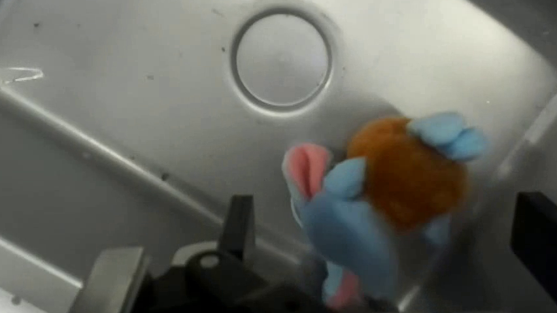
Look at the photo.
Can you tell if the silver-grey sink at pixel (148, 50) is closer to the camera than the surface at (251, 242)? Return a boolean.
false

